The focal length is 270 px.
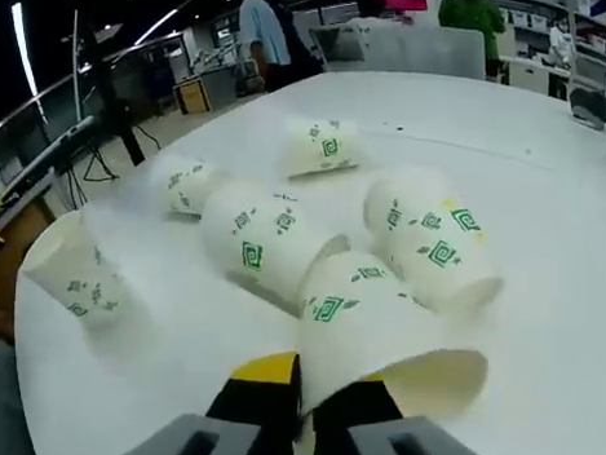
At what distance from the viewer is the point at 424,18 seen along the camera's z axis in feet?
9.735

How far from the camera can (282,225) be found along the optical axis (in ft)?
0.530

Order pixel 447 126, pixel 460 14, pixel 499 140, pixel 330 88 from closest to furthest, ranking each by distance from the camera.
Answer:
1. pixel 499 140
2. pixel 447 126
3. pixel 330 88
4. pixel 460 14

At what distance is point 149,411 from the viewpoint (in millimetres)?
127

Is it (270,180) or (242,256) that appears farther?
(270,180)

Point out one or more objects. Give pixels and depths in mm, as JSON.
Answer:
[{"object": "upright cup", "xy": [76, 268], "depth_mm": 154}]

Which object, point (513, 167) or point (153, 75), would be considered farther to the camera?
point (153, 75)

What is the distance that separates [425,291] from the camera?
4.78 inches

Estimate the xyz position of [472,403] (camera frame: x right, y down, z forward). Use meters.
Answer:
(0.090, 0.096, 0.102)

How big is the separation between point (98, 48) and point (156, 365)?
6.375 m

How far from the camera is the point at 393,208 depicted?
15.3 cm

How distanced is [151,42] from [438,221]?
663.0cm

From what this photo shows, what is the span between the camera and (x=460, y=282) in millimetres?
112

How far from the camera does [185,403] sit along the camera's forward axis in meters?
0.132

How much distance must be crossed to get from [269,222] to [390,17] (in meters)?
2.879

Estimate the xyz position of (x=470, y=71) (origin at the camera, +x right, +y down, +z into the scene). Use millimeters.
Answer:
(557, -510, 661)

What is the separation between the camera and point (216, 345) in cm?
16.5

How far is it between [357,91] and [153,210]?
0.576 meters
